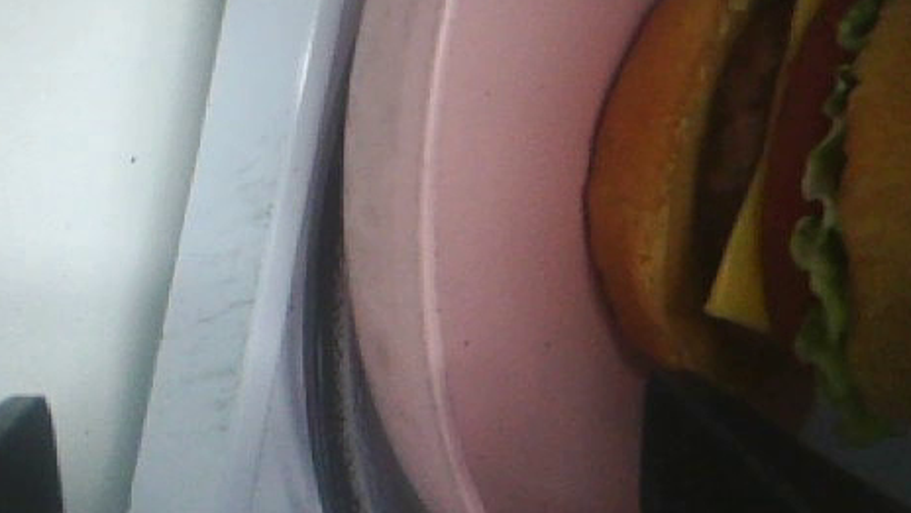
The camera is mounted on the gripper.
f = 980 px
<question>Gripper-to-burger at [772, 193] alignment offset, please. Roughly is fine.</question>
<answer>88 mm right / 2 mm up</answer>
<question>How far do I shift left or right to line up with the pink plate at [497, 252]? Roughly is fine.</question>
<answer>36 mm right</answer>
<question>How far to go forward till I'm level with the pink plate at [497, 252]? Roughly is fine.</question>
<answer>~93 mm</answer>
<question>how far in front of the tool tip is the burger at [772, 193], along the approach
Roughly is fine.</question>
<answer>~81 mm</answer>
